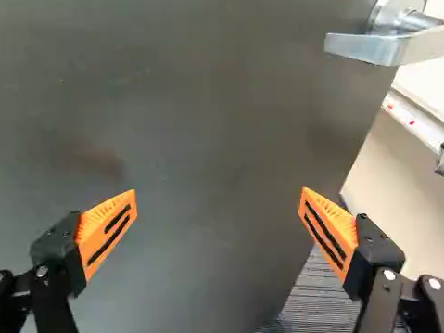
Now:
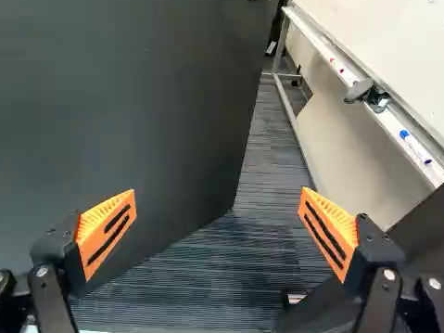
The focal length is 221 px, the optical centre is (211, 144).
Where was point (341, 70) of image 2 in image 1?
[411, 122]
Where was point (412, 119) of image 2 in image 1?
out of view
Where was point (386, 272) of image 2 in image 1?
on the gripper
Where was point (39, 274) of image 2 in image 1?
on the gripper
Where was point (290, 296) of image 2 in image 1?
out of view
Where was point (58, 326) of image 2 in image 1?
on the gripper
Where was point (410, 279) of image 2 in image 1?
on the gripper
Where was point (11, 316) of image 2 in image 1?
on the gripper
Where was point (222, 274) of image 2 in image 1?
out of view
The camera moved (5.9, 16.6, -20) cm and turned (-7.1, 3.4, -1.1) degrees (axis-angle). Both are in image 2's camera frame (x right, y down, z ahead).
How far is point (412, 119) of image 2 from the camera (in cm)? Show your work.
Same point in image 1: out of view, so can't triangulate
Estimated depth ≈ 65.9 cm
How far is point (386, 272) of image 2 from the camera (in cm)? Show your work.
Same point in image 1: it moves with the camera, so can't triangulate
Estimated depth ≈ 10.4 cm
